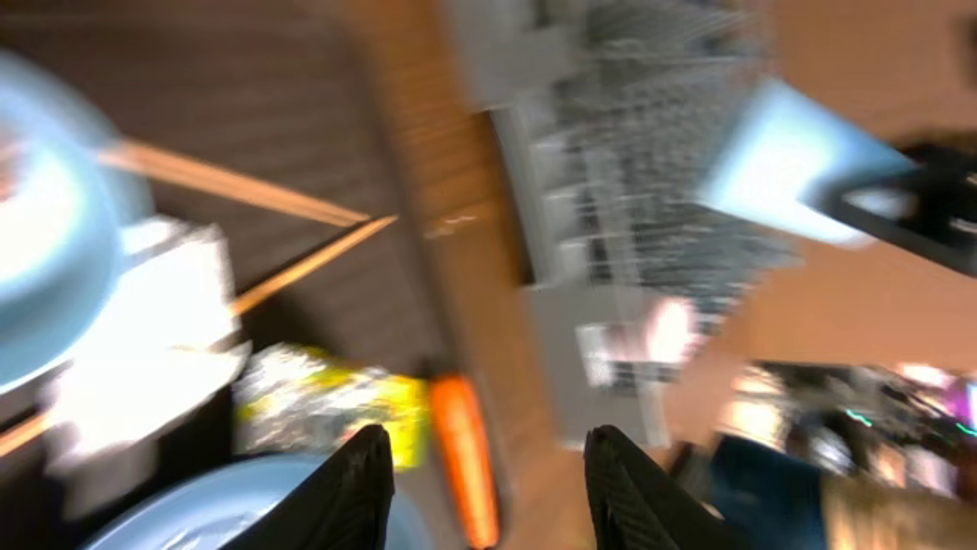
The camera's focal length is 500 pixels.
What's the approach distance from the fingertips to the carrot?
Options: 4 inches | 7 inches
7 inches

